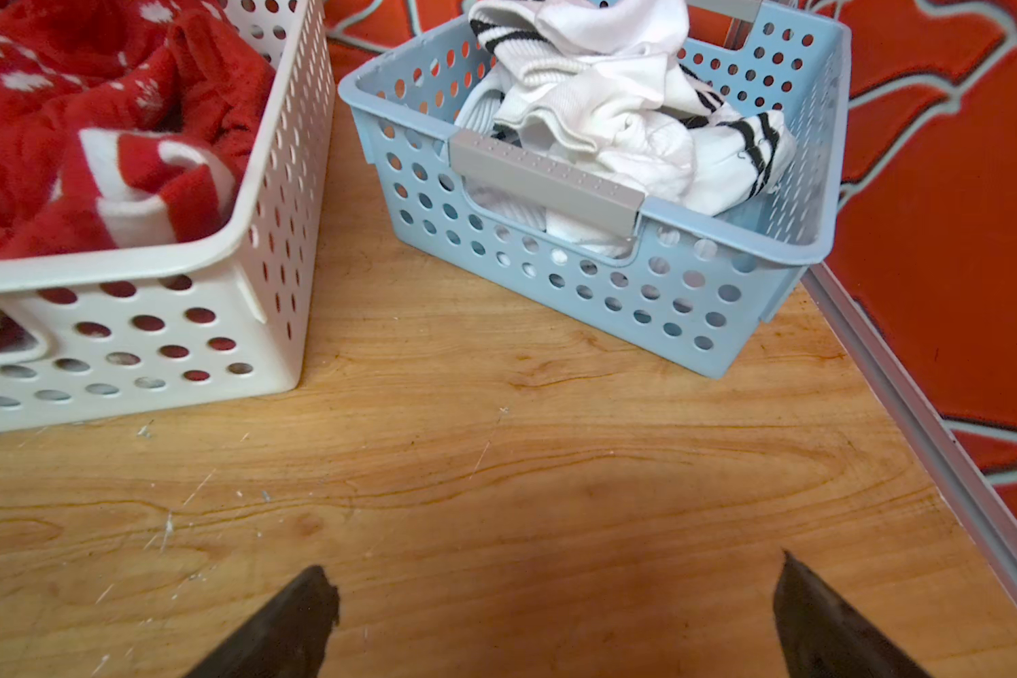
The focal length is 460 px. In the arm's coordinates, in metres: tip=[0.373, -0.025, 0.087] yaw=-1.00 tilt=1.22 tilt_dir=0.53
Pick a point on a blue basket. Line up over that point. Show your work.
Blue basket: pixel (707, 277)
Spot straight below the gripper: (532, 658)
Offset right in the image ≈ 0.061 m
Offset up in the image ≈ 0.110 m
Image right, in the arm's axes = (cos(yaw), sin(yaw)) = (cos(-1.00), sin(-1.00)) = (0.540, -0.841)
Image up, in the arm's axes = (-sin(yaw), cos(yaw)) = (0.841, 0.540)
Move = offset right · image right + offset up · image up = 0.061 · (0.540, -0.841) + 0.110 · (0.841, 0.540) = (0.125, 0.008) m
Goal = tip + move = (0.373, -0.025) + (0.125, 0.008) = (0.498, -0.017) m
Length of the move = √(0.125² + 0.008²) = 0.125 m
Lined up before the move (within 0.02 m)? 0.125 ≥ 0.02, so no
